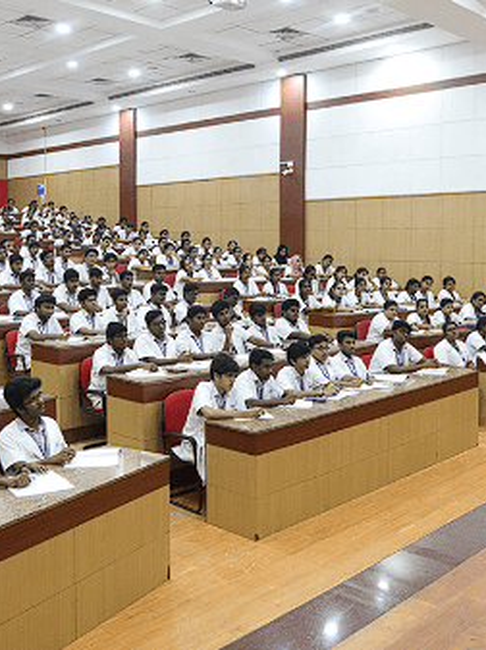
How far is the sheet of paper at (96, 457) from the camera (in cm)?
426.6
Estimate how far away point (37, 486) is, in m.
3.764
